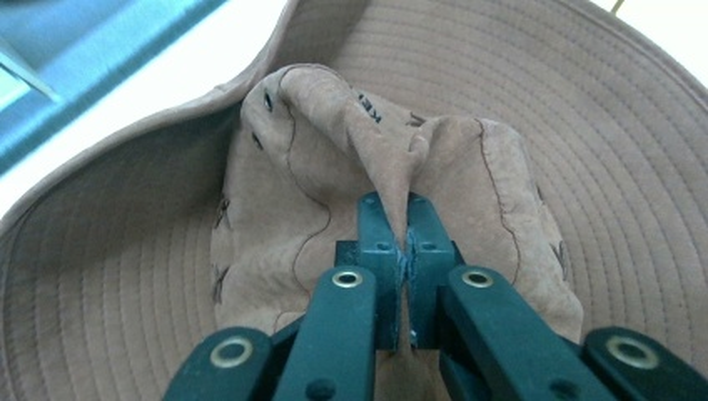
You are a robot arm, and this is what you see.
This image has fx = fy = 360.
Operator: Measure the straight-line distance from the surface at [179, 62] to the surface at [687, 20]. Reply in plain English.
Robot: It comes to 22 inches.
Operator: Next, the distance between the surface at [62, 55] and the surface at [156, 86]. Reply in plain English.
Robot: That's roughly 46 inches.
Operator: Compute the depth of the surface at [62, 55] in camera coordinates. Reply in plain English.
Robot: 48 inches or so.
